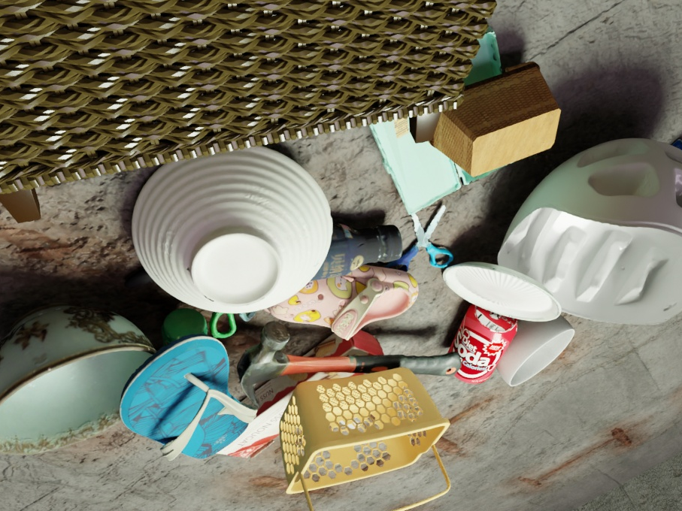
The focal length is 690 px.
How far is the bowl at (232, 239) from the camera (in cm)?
60.6
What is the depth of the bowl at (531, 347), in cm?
107.5
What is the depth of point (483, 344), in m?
0.968
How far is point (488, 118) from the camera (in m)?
0.593
